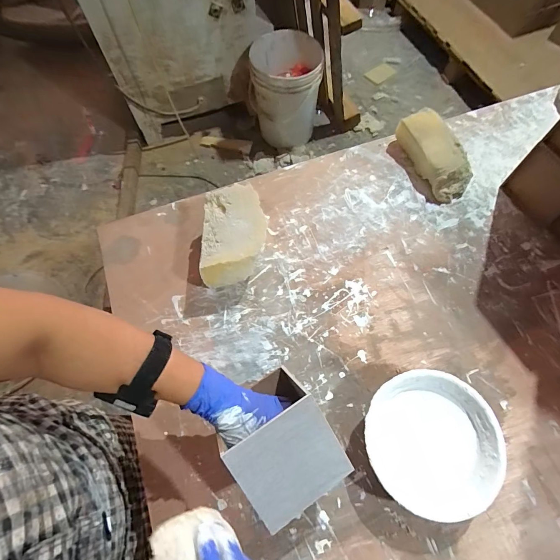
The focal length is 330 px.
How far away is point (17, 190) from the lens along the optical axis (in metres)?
1.596

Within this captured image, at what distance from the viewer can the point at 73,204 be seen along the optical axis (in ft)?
5.048

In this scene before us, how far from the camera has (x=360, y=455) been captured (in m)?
0.452

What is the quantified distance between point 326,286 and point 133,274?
13.24 inches

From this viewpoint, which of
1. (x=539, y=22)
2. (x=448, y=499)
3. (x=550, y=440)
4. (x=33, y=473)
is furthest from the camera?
(x=539, y=22)

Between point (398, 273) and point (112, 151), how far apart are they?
1.651 metres

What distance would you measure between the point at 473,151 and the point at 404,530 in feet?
2.259

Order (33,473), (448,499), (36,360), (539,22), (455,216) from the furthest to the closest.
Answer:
(539,22) → (455,216) → (448,499) → (36,360) → (33,473)

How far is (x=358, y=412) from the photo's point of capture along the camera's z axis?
479 mm

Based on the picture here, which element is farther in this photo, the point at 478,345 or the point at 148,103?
the point at 148,103

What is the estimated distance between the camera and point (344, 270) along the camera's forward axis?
0.572 meters

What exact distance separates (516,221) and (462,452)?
0.432m

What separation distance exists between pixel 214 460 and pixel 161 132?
1.647 m

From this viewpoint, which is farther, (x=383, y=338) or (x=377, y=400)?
(x=383, y=338)

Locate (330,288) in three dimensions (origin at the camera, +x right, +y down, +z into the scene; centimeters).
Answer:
(8.7, 1.6, 56.0)

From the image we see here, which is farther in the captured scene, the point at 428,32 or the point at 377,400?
the point at 428,32

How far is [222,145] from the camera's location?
5.409ft

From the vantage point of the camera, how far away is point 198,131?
1731mm

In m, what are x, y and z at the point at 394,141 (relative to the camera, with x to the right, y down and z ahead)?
(0.239, -0.287, 0.695)

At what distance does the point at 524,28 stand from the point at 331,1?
121.9cm

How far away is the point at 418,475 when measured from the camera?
1.329 ft

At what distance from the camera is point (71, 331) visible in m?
0.302

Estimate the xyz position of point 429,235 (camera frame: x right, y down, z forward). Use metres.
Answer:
(0.275, -0.080, 0.604)
